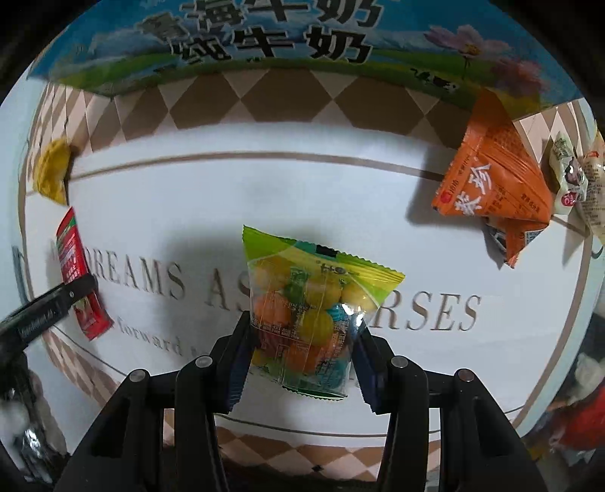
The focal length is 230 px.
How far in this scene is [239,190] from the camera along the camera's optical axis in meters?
0.134

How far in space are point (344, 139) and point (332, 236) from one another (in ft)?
0.191

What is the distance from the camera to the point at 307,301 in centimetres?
8.9

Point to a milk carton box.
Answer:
(284, 41)

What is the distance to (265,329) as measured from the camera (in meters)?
0.095

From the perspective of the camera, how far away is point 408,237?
0.130m

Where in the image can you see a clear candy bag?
[311, 310]

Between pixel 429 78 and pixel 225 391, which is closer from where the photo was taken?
pixel 225 391

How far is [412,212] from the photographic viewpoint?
0.126 metres

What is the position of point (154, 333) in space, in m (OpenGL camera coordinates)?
(-0.130, -0.068, -0.168)

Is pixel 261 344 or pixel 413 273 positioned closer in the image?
pixel 261 344

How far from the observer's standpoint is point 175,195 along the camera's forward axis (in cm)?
13.9

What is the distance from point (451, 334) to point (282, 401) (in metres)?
0.144

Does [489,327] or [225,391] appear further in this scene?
[489,327]

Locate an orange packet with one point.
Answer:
(490, 182)

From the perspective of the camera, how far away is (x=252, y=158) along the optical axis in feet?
0.424

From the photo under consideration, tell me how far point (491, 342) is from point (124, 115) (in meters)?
0.369

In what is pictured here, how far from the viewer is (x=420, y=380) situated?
2.42 inches

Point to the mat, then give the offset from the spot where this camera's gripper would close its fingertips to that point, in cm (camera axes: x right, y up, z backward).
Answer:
(264,196), offset (-2.3, 7.2, -0.4)

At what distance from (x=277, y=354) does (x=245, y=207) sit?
86 millimetres

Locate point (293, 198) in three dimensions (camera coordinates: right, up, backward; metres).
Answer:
(-0.005, 0.033, -0.132)
